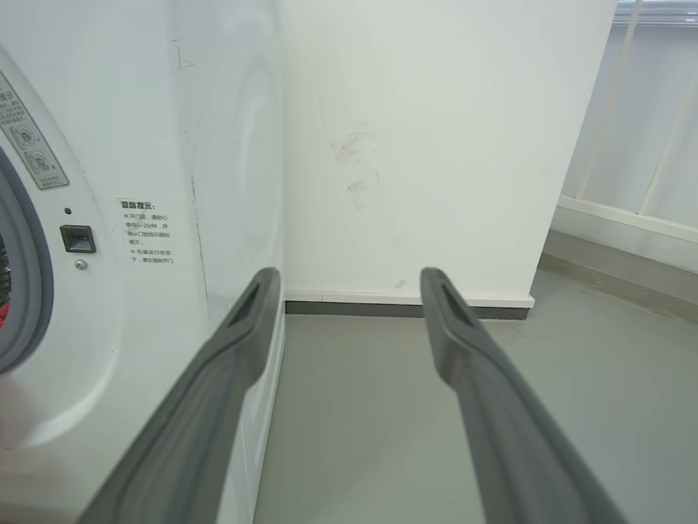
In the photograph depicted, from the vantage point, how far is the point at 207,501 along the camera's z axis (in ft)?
0.20

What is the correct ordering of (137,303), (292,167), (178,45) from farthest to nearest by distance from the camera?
(292,167) → (137,303) → (178,45)

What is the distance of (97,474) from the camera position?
1.248 ft

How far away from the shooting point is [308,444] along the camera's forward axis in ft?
2.20

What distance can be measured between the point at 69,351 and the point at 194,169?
9.04 inches

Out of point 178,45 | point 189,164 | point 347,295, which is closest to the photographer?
point 178,45

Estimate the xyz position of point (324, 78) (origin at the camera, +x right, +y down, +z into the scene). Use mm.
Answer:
(-53, -406, 783)

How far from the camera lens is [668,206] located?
126.4 cm

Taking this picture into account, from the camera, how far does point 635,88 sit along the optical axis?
1220 mm

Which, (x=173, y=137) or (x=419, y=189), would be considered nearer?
(x=173, y=137)

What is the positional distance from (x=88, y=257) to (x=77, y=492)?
30.7cm

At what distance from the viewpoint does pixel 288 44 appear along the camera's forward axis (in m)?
0.75

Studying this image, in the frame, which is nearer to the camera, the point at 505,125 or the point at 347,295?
the point at 505,125

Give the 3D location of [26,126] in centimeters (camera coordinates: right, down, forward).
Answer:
(-22.3, -9.4, 23.7)

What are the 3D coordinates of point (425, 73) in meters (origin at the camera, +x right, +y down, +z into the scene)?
(0.170, -0.416, 0.786)

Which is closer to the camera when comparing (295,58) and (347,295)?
(295,58)

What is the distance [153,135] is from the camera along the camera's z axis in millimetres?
225

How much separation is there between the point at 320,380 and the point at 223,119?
2.109 feet

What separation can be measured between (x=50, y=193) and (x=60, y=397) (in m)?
0.22

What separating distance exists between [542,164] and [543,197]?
85 mm

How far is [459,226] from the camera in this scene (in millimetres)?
940

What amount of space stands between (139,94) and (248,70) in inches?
8.12

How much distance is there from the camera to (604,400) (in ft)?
2.60
